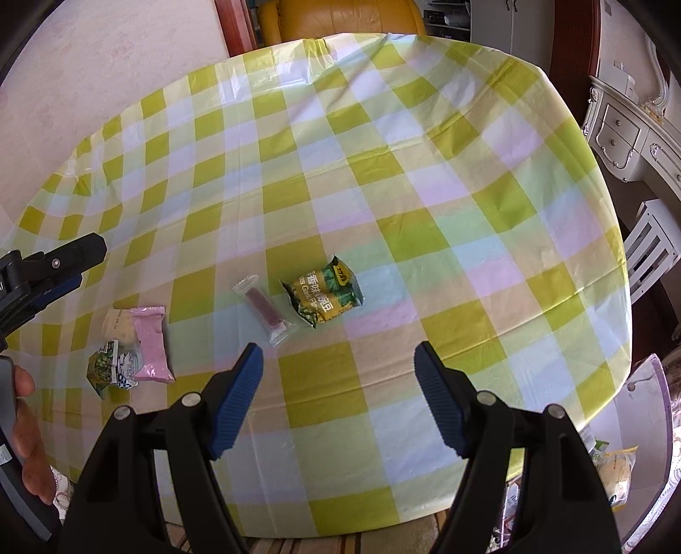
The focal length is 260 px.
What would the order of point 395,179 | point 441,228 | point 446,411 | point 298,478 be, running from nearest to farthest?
point 446,411 → point 298,478 → point 441,228 → point 395,179

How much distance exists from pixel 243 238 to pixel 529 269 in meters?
0.292

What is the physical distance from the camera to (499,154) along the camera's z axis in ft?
0.742

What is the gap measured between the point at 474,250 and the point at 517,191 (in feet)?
0.295

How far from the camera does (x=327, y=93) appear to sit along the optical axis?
0.347 meters

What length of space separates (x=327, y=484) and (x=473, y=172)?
0.326 metres

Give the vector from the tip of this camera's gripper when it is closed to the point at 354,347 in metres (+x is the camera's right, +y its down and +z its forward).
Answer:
(0.010, 0.013, 0.061)

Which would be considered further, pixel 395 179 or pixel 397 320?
pixel 395 179

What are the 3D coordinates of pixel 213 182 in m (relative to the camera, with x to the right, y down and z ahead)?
(-0.185, -0.144, 0.333)

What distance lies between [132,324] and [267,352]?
0.158 meters

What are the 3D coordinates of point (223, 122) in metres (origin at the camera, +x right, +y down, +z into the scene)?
(-0.203, -0.276, 0.364)

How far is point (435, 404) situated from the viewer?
0.282ft

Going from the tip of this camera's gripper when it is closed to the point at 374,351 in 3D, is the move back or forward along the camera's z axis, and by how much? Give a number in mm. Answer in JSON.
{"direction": "forward", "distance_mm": 57}

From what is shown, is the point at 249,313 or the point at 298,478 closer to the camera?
the point at 298,478

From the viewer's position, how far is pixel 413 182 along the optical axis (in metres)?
0.271

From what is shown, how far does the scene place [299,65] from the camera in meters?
0.353

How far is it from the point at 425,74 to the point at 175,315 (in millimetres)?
464

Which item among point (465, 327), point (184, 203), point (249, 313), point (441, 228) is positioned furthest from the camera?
point (184, 203)

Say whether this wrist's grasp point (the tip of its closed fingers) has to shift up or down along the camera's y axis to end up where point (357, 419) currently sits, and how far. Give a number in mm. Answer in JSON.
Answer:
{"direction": "down", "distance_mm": 58}

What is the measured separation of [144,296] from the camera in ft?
0.795

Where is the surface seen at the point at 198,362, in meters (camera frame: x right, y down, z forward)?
(-0.121, 0.070, 0.195)

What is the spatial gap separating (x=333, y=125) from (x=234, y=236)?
0.716 ft

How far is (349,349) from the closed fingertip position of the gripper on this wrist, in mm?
62

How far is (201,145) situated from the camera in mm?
359

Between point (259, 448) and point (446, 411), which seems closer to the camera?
point (446, 411)

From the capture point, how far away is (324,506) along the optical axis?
0.127 m

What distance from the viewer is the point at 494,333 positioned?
178 mm
